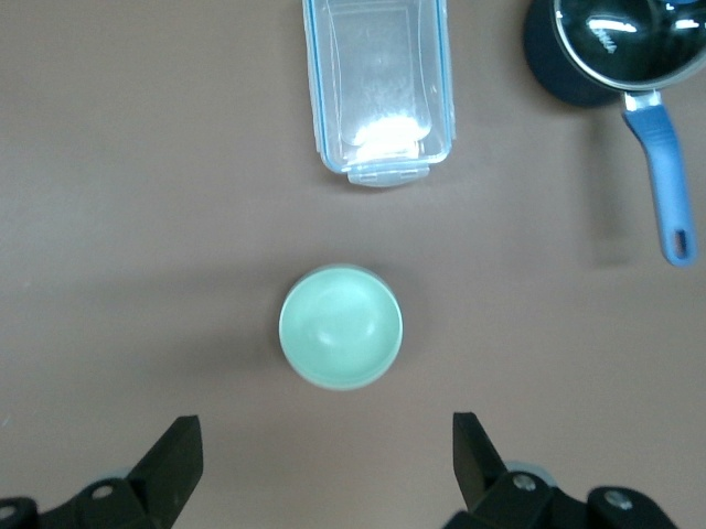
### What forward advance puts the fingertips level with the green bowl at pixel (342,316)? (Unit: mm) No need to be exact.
334 millimeters

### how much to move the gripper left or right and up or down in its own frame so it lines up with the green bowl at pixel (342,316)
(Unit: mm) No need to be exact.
left: 1 millimeter, then down: 38 millimeters

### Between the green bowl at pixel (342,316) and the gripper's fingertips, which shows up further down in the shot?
the gripper's fingertips

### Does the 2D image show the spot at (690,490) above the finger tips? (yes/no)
no

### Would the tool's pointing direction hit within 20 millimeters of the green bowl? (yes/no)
no

